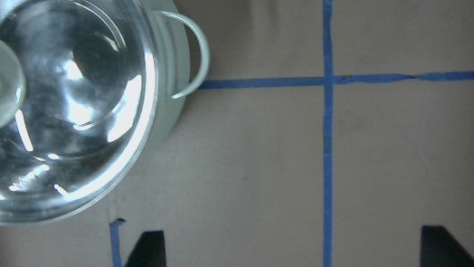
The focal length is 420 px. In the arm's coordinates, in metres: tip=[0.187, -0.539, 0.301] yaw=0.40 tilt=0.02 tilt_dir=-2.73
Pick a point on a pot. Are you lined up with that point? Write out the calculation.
Pot: at (79, 58)
Spot straight below the gripper: (275, 114)
Error right in the picture: about -0.191 m
Error up in the picture: about 0.064 m
Picture right, in the arm's axes = (cos(yaw), sin(yaw)) = (cos(0.40), sin(0.40)) = (0.921, 0.389)
Picture up, in the arm's axes = (-sin(yaw), cos(yaw)) = (-0.389, 0.921)
Move = error right * picture right + error up * picture up = -0.191 * (0.921, 0.389) + 0.064 * (-0.389, 0.921) = (-0.201, -0.015) m
Goal = tip + move = (0.187, -0.539) + (-0.201, -0.015) = (-0.014, -0.554) m
Length of the move = sqrt((-0.201)^2 + (-0.015)^2) = 0.202 m
Lined up (within 0.02 m)? 0.202 >= 0.02, so no
